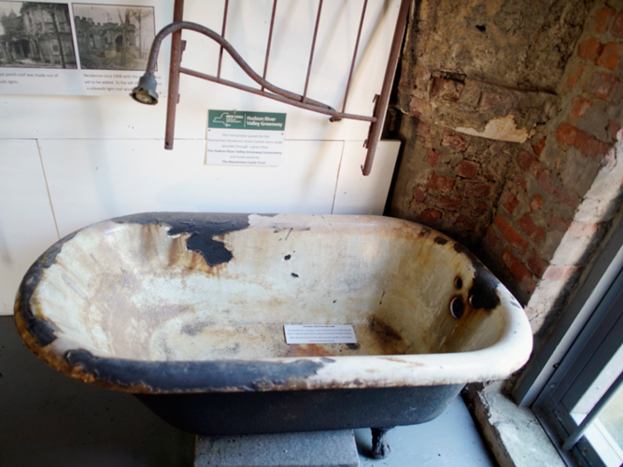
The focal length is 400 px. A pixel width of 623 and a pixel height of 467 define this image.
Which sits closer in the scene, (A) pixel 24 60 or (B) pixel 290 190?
(A) pixel 24 60

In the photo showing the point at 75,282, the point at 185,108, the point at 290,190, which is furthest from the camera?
the point at 290,190

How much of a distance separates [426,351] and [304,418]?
65 cm

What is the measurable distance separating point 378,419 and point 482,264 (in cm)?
67

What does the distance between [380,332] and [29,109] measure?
1.61 m

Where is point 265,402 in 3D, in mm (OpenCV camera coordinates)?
(-126, 464, 1094)

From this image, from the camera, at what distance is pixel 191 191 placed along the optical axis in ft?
5.53

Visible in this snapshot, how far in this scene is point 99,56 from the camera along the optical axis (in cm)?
135

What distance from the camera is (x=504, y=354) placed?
3.55ft

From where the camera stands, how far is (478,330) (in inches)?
53.0

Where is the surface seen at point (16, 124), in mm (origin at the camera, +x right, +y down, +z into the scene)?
(-1067, -393, 1426)

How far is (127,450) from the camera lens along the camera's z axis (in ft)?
4.54

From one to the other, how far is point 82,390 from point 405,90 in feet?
5.79

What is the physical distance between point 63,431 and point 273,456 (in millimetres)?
763

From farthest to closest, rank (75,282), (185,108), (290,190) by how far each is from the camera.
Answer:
(290,190), (185,108), (75,282)

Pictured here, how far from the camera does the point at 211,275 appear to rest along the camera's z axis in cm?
165

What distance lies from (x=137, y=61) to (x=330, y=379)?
123 centimetres

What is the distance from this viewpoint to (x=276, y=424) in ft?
3.91

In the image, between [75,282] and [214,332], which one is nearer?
[75,282]

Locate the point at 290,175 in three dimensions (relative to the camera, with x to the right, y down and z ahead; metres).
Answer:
(-0.09, -0.25, 1.73)

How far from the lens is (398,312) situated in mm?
1754

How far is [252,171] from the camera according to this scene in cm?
169
